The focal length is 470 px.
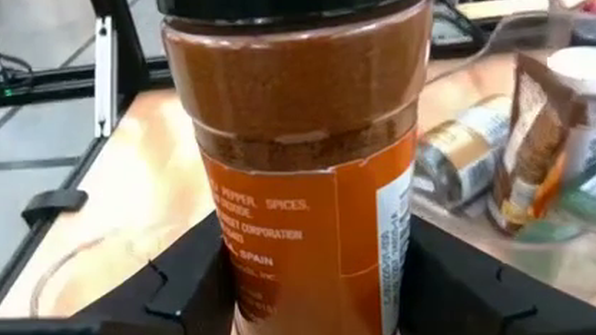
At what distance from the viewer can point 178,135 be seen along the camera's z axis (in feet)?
1.694

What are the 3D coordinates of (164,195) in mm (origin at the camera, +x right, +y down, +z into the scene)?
(-127, 26, 430)

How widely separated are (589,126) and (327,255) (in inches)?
11.56

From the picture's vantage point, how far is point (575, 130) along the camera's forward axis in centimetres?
30.2

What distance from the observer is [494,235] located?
0.344 metres

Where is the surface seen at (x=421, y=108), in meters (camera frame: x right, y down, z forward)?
(0.129, -0.063, 0.496)

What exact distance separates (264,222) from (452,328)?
3.4cm

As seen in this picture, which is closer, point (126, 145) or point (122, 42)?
point (126, 145)

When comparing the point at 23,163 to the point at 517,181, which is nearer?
the point at 517,181

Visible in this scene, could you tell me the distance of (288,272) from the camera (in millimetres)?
75

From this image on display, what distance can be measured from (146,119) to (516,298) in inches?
21.22

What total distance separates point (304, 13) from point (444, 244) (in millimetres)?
52

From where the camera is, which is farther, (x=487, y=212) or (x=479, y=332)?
(x=487, y=212)

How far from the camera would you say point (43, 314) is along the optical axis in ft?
1.090

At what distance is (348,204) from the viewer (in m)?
0.069

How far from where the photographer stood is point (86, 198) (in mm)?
441

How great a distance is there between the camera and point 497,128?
1.145 ft
